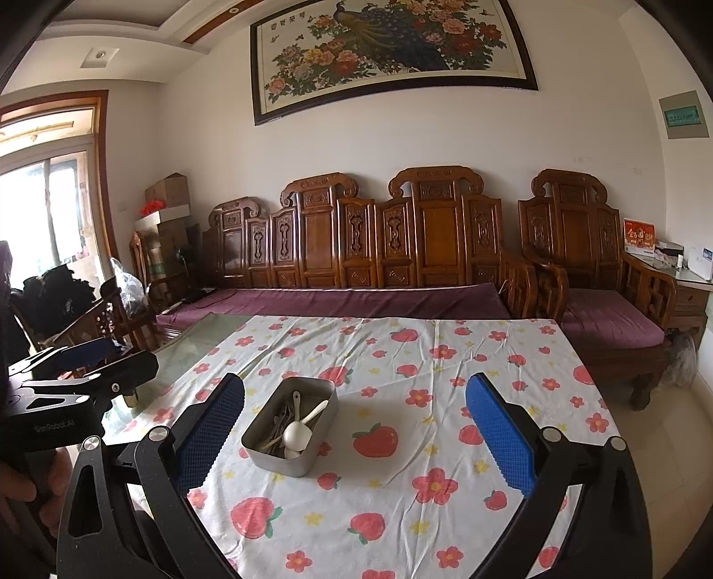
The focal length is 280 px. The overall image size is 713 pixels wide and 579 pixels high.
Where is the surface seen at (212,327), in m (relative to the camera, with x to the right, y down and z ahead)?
(-0.565, 0.107, 0.986)

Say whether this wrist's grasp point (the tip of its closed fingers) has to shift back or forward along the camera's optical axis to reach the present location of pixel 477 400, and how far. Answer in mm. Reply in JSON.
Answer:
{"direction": "back", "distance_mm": 23}

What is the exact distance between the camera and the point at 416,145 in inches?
51.88

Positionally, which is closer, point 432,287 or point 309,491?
point 309,491

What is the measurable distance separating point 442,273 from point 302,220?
88.7cm

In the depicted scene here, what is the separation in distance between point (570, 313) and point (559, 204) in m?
0.665

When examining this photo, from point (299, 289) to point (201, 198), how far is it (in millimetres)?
1224

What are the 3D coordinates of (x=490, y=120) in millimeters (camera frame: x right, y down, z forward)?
(740, -980, 1126)

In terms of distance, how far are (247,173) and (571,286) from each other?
216.3 centimetres

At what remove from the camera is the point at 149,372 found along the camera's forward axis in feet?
0.423

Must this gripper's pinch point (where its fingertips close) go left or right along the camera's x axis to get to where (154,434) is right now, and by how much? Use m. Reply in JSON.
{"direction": "left", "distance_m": 0.066}

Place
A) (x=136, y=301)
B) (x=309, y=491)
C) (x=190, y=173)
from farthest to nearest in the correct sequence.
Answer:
(x=190, y=173) → (x=136, y=301) → (x=309, y=491)

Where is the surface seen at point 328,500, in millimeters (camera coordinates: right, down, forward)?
(-40, 301, 333)

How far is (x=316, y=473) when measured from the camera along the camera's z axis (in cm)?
38.4

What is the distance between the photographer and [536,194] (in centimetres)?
115.9

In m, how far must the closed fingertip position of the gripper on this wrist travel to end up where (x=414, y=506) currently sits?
0.324

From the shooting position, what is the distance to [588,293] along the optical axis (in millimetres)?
1017

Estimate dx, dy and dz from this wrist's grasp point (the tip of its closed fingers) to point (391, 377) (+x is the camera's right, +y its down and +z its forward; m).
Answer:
(0.083, 0.139, 0.479)

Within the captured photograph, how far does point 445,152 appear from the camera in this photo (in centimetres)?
128.4

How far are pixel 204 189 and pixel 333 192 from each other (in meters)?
1.165

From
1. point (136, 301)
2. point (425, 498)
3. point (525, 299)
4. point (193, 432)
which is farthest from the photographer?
point (136, 301)

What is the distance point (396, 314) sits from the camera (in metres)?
1.150

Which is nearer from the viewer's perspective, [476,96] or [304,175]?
[476,96]

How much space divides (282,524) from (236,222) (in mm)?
1898

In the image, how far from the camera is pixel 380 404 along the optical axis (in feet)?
1.737

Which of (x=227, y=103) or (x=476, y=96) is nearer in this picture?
(x=476, y=96)

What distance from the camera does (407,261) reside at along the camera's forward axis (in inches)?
57.22
